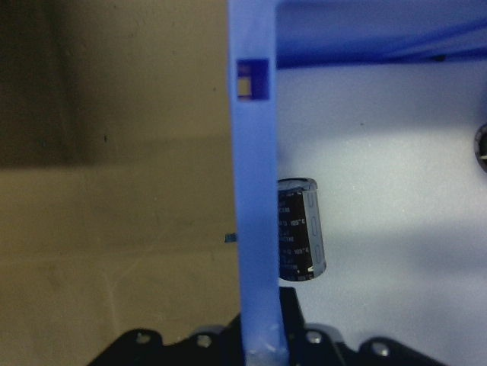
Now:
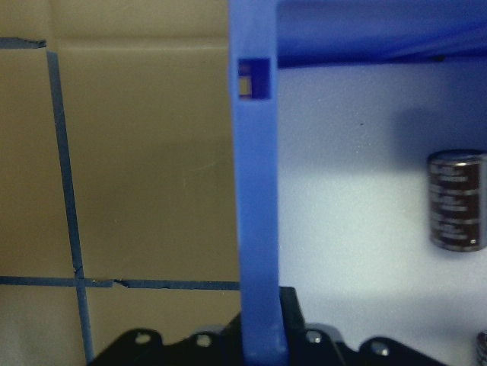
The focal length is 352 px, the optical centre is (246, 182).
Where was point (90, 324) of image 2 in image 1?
out of view
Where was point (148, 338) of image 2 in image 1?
on the gripper
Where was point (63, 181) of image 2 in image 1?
out of view
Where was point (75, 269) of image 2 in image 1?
out of view
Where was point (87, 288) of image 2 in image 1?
out of view
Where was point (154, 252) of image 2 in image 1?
out of view
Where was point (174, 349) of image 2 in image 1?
on the gripper
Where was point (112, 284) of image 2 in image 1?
out of view
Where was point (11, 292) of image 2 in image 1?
out of view
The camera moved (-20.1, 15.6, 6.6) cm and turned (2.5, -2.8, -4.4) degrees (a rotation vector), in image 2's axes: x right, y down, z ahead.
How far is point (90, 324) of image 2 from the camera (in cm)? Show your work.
In image 1: out of view, so can't triangulate
Estimated depth ~ 39.1 cm
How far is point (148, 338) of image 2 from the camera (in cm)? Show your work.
In image 1: it moves with the camera, so can't triangulate
Estimated depth ~ 10.9 cm
